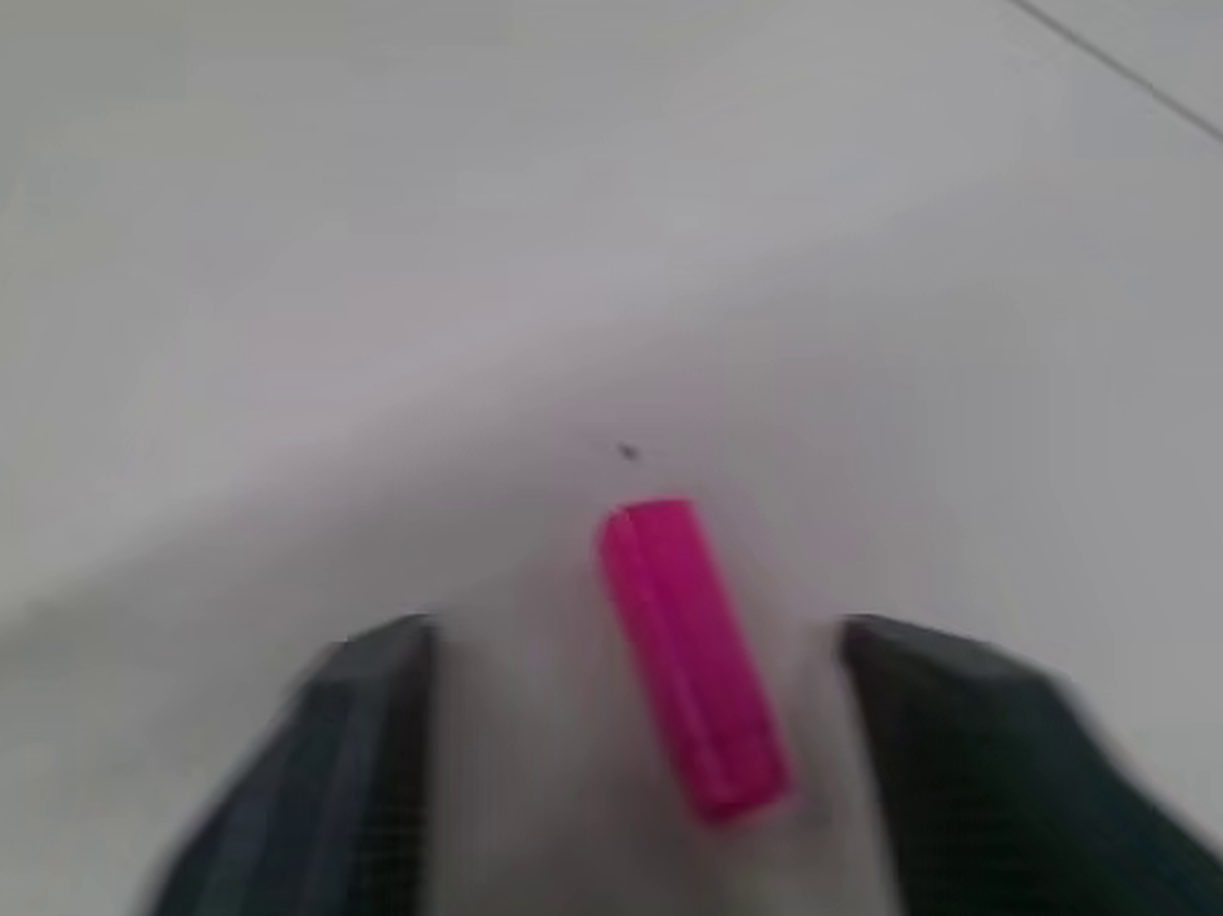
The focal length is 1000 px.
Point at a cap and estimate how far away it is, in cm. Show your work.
Location: (693, 660)
Opposite edges: (634, 501), (749, 813)
Size in pixels = √((749 - 634)² + (813 - 501)²) = 333 px
True size ≈ 3.3 cm
Distance = focal length × true size / size in pixels = 1000 × 3.3 / 333 = 9.9 cm
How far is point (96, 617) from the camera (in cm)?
10.7
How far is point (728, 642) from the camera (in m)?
0.10
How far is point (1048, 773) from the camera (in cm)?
6.8
